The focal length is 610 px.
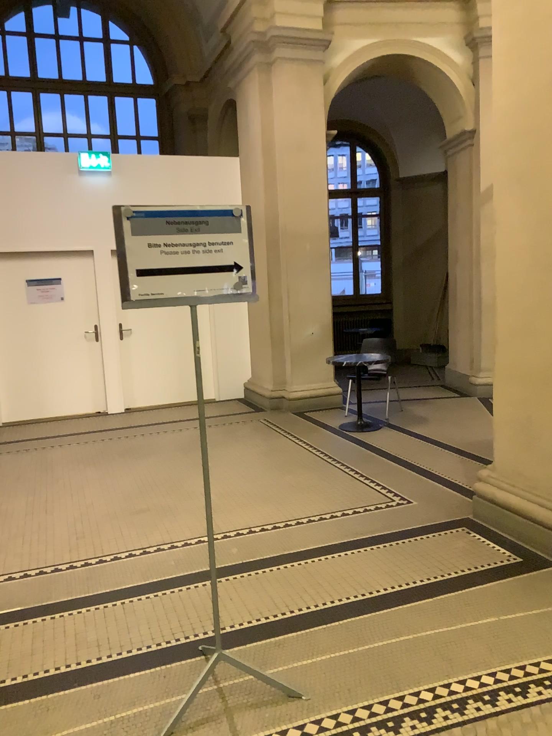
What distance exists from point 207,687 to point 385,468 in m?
2.73

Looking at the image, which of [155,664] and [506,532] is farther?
[506,532]

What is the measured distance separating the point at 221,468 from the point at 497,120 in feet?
10.4

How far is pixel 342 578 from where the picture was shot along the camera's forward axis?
302 centimetres

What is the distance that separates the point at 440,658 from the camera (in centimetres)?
233

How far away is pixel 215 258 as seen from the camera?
207 cm

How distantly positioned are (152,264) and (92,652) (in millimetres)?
1617

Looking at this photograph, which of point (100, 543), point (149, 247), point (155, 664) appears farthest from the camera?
point (100, 543)

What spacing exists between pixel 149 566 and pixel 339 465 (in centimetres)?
204

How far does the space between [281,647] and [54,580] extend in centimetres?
132

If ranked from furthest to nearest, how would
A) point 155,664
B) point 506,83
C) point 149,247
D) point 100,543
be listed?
point 100,543 > point 506,83 > point 155,664 > point 149,247

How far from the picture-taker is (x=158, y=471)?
488cm

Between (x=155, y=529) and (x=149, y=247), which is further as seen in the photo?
(x=155, y=529)

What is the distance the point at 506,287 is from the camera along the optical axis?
3.42 m

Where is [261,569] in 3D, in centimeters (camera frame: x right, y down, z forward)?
(-7, 108, 314)

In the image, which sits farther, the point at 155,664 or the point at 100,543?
the point at 100,543

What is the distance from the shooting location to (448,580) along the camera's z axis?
9.61 feet

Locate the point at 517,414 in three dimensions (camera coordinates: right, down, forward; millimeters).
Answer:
(1354, 302, 3406)

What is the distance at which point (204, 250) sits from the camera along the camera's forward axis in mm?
2055

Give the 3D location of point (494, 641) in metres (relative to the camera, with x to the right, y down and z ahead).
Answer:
(0.87, 1.12, 2.43)

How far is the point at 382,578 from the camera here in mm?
2994

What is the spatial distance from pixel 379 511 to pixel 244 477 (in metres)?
1.25

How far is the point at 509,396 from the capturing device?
348 cm
